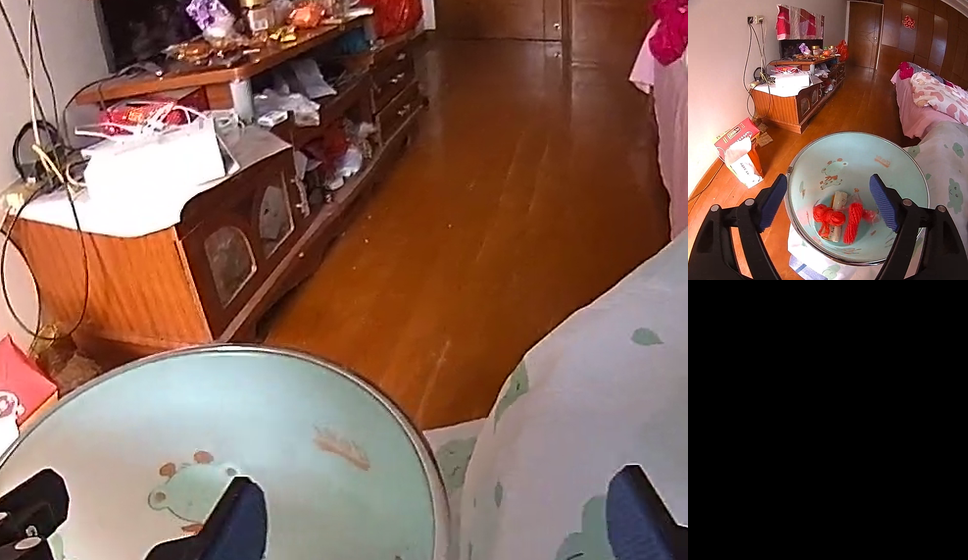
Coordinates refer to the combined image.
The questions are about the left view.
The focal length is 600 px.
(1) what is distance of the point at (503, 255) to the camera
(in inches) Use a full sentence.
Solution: Relative to the camera, the point at (503, 255) sits at a depth of 57.8 in.
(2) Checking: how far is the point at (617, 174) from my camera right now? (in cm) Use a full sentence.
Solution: Seen from the camera, the point at (617, 174) lies at a depth of 180.9 cm.
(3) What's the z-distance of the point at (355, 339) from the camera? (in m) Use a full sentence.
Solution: The point at (355, 339) lies at roughly 1.270 m from the camera.
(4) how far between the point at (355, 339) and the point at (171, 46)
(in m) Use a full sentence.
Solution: The real-world distance between the point at (355, 339) and the point at (171, 46) is approximately 0.824 m.
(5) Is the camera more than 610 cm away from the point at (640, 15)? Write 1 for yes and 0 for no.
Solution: 0
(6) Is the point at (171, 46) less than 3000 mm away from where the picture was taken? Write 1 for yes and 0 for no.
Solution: 1
